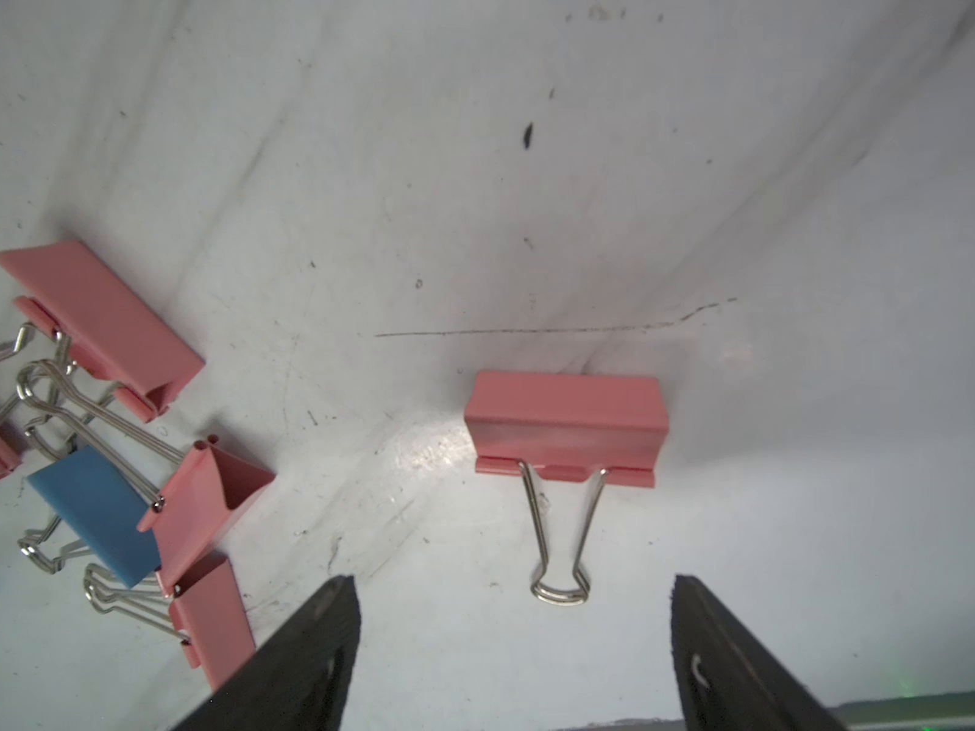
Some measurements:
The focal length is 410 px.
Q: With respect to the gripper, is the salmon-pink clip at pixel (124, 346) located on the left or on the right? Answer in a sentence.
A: In the photo, the salmon-pink clip at pixel (124, 346) is found to the left of the gripper.
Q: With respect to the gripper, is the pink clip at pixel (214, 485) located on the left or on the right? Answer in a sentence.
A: In the photo, the pink clip at pixel (214, 485) is found to the left of the gripper.
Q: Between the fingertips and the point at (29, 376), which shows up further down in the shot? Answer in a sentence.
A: In the shot, the fingertips appear further down.
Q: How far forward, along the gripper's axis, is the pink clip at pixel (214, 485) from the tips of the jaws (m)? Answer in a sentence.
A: Looking down the gripper's axis, the fingertips are behind the pink clip at pixel (214, 485) by 0.033 m.
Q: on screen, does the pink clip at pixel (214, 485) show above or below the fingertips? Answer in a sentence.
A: The pink clip at pixel (214, 485) appears above the fingertips in the image.
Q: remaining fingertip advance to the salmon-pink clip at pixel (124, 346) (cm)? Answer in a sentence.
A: Measured along the approach axis, the fingertips are short of the salmon-pink clip at pixel (124, 346) by 4.2 cm.
